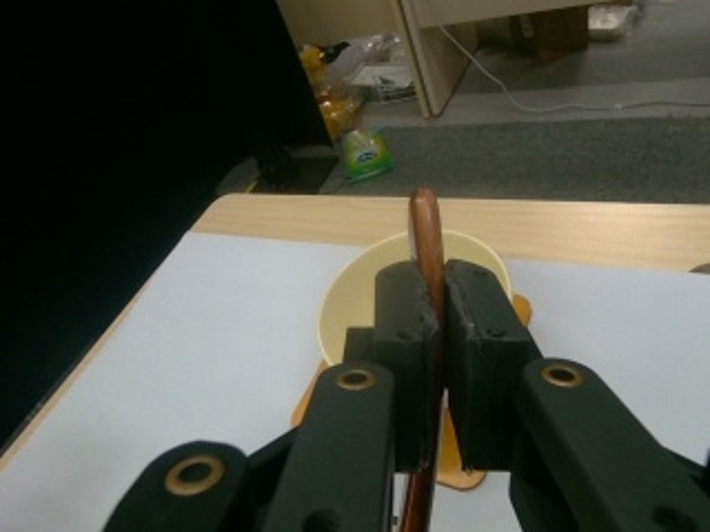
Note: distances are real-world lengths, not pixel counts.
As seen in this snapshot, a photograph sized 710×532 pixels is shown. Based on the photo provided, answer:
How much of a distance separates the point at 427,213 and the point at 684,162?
141.1 centimetres

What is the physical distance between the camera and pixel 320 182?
1.693 metres

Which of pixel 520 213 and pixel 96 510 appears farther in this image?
pixel 520 213

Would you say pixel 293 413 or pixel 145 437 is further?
pixel 145 437

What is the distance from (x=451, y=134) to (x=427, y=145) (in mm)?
93

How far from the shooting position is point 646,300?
306 millimetres

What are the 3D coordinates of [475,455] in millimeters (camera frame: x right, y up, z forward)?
(21, -32, 80)

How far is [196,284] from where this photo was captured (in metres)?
0.494

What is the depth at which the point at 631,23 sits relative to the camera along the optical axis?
5.647ft

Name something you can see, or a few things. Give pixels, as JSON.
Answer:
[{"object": "brown wooden spoon", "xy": [427, 238]}]

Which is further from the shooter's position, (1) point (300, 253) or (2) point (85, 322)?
(2) point (85, 322)

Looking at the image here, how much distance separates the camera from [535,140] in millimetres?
1469

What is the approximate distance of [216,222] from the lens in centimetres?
59.6

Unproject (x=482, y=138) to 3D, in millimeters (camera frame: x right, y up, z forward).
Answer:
(424, 423, 1572)

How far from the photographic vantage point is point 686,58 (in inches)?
58.43

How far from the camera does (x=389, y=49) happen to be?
2129 millimetres

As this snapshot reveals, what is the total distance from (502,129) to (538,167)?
0.253m

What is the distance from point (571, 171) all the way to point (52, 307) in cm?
141.9
